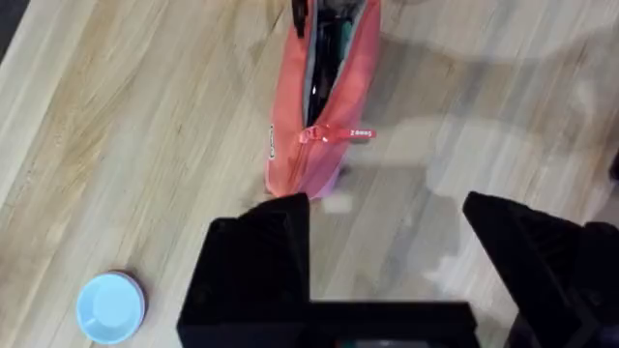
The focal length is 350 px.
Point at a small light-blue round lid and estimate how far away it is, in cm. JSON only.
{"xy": [110, 308], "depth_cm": 41.2}
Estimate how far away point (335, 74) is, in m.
0.377
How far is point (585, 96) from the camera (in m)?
0.387
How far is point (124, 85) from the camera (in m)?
0.439
